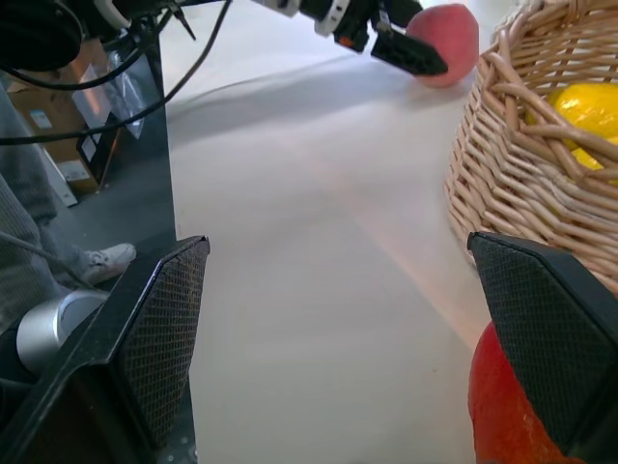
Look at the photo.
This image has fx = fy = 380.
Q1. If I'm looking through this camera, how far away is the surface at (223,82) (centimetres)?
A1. Roughly 39.9 cm

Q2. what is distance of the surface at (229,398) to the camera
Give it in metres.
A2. Roughly 0.182 m

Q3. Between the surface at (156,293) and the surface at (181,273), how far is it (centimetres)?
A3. Roughly 1.3 cm

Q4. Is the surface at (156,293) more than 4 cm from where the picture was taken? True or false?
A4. True

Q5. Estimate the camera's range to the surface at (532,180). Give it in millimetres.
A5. Roughly 162 mm

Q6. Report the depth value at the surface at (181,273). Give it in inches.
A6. Roughly 3.2 in

